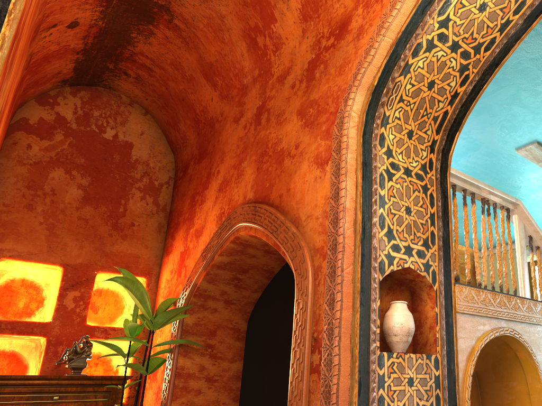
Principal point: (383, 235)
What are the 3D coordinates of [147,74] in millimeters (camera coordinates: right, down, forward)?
(-3225, -2209, 6198)

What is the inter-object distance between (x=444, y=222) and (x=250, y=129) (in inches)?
101

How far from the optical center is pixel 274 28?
4.73 meters

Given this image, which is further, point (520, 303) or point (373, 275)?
point (520, 303)

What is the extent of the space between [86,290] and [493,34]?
5646 mm

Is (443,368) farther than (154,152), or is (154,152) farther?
(154,152)

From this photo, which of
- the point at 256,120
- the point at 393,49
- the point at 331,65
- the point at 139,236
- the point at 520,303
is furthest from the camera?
the point at 139,236

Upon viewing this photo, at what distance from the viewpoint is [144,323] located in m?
4.76

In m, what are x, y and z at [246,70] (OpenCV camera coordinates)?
(-1.58, -1.92, 5.24)

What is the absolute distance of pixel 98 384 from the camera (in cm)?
516

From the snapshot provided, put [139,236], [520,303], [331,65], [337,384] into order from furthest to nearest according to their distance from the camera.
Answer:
[139,236] → [520,303] → [331,65] → [337,384]

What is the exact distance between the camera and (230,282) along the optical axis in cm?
540

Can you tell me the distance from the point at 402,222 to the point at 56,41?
14.8ft

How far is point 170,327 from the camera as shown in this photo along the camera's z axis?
564 cm

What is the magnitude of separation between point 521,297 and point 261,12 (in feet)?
13.3

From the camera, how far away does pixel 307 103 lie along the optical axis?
4.21 meters

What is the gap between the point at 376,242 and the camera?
3.37 meters

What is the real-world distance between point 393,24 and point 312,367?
2.58 metres

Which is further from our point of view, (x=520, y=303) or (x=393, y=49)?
(x=520, y=303)

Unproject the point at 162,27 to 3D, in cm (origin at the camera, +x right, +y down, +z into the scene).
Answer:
(-266, -251, 543)

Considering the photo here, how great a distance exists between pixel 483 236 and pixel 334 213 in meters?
1.82

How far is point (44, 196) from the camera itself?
5.73 meters

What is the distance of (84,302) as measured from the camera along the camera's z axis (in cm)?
577
